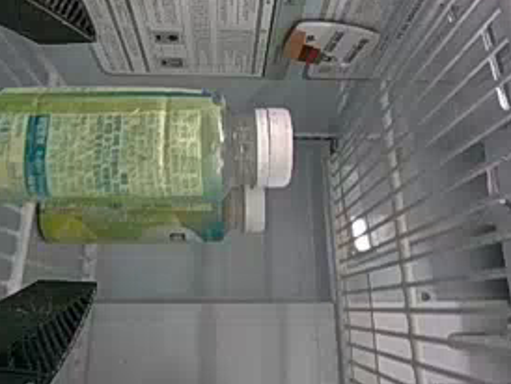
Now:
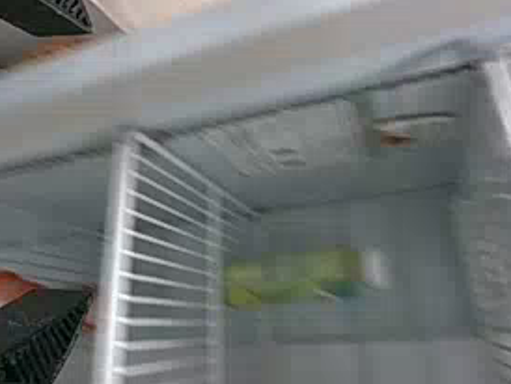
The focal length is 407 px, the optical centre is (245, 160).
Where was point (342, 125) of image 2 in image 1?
[256, 9]
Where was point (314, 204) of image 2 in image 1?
hidden
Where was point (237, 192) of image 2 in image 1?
hidden
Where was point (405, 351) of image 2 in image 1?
[254, 314]
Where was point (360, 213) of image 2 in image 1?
hidden
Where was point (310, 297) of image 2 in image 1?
[166, 234]
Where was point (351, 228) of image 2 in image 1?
hidden
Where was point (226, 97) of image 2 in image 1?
out of view
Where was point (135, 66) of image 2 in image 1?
out of view
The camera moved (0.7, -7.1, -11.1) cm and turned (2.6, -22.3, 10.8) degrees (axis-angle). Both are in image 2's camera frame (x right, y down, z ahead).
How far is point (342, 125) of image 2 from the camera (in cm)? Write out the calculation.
In image 1: (256, 9)
Lens distortion: small
With the camera's turn undone = (256, 9) rotated by (-2.6, 22.3, -10.8) degrees = (392, 4)
Parallax in y = 4 - 125 = -121 px
Pixels from centre = 4 - 160 = -156 px
Depth = (focal length * move down - pixels from centre * move ahead) / parallax = (407 * (-7.1) - (-156) * (-11.1)) / (-121) = (-2889.7 - 1731.6) / (-121) = -4621.3 / (-121) = 38.2 cm
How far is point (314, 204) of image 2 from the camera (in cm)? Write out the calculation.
In image 1: hidden, so can't triangulate
Depth: about 60.2 cm
